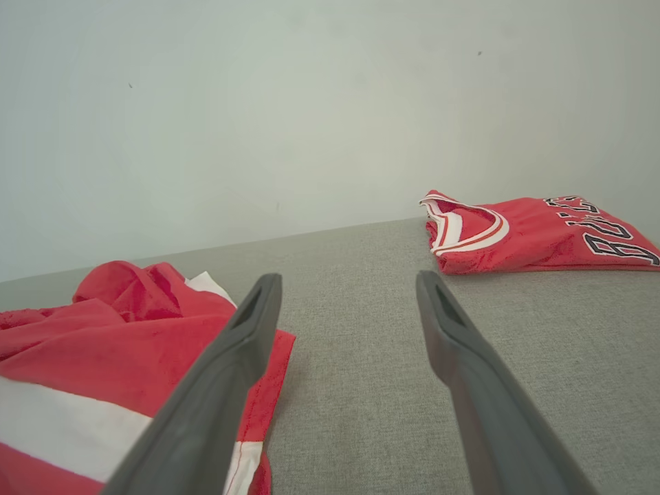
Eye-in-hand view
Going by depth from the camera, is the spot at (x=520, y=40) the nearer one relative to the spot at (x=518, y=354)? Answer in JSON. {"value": false}
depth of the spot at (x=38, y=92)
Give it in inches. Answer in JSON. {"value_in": 24.4}
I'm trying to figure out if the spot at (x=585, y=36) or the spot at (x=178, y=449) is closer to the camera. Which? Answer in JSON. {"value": "spot at (x=178, y=449)"}
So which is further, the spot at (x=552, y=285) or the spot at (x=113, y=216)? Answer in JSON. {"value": "spot at (x=113, y=216)"}
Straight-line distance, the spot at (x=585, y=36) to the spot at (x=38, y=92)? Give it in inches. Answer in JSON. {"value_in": 35.9}
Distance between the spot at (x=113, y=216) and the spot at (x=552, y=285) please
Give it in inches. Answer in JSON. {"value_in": 29.7}
